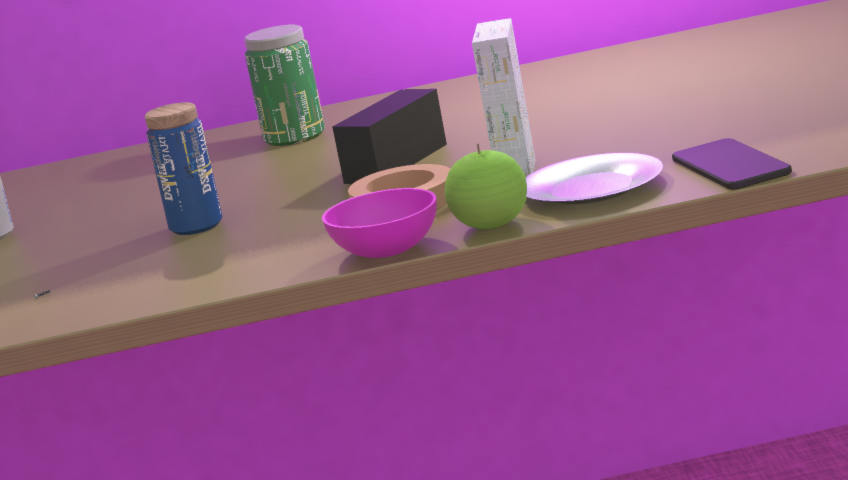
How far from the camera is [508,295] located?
2806 mm

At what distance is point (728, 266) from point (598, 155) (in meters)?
0.729

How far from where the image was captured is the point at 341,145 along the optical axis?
7.443ft

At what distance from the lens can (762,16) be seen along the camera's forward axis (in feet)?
8.825

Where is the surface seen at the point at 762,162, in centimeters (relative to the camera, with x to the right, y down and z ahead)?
(34.7, -7.9, 205.0)

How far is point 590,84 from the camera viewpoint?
2.513m

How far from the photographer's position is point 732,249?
111.33 inches

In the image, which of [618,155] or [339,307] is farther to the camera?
[339,307]

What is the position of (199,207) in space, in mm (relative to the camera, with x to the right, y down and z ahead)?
(-246, -36, 2193)

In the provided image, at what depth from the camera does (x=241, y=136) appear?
258.6 centimetres

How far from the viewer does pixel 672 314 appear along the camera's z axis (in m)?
2.845

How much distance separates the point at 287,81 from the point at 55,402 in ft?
2.035

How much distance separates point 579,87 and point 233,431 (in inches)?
28.41

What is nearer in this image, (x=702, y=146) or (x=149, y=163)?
(x=702, y=146)

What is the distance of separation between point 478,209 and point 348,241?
0.134m

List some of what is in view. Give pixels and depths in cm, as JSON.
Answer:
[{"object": "plate", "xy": [592, 177], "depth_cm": 212.2}, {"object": "jar", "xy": [183, 168], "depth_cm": 217.7}]

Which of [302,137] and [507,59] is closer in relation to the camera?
[507,59]

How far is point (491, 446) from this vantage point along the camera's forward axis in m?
2.870
